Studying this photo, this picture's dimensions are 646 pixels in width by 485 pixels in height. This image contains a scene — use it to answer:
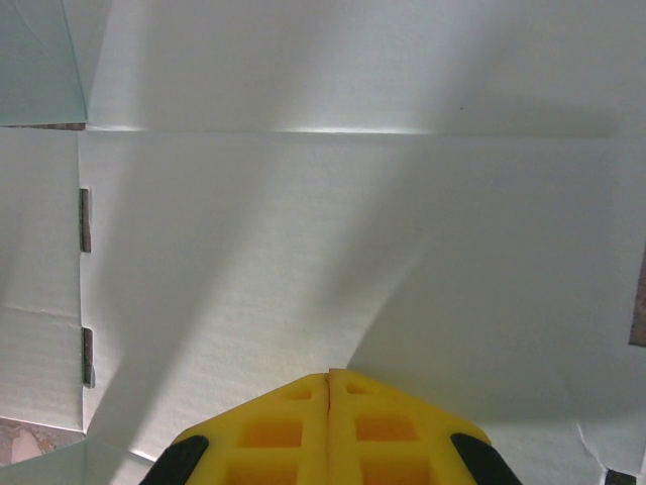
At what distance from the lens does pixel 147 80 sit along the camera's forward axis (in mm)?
107

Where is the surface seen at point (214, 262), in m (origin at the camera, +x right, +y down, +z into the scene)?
(-0.030, 0.005, 0.106)

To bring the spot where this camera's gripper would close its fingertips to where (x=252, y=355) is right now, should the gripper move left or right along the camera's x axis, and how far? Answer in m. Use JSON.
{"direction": "left", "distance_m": 0.020}

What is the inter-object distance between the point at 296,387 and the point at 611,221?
69 mm

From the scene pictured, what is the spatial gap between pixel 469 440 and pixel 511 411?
26mm

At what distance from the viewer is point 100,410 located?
0.130m

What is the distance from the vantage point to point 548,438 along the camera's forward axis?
80 millimetres

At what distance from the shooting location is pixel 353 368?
0.311 ft

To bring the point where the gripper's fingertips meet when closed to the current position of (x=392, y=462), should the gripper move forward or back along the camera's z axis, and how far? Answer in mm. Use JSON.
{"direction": "back", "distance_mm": 35}

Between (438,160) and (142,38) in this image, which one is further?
(142,38)

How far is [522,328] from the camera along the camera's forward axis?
7.9 centimetres

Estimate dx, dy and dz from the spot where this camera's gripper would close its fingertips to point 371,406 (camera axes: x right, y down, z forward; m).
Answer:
(0.008, -0.005, -0.020)

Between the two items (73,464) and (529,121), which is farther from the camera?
(73,464)

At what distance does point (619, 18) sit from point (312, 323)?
0.086m

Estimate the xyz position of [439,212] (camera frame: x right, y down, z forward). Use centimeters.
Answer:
(2.4, -0.6, 8.3)

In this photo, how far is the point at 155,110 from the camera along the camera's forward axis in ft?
0.352

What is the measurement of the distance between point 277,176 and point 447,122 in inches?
1.61

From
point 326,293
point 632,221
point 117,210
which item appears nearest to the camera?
point 632,221

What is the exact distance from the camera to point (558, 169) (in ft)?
0.244

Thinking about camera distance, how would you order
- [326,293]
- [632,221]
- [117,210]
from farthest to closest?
1. [117,210]
2. [326,293]
3. [632,221]

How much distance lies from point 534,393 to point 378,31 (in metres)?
0.082

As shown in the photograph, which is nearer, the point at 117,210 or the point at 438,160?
the point at 438,160

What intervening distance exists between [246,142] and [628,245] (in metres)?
0.084

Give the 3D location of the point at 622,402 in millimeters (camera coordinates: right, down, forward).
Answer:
(57, 30, 74)

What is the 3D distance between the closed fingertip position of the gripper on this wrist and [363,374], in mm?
9

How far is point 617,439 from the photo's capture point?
0.075m

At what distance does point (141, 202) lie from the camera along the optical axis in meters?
0.113
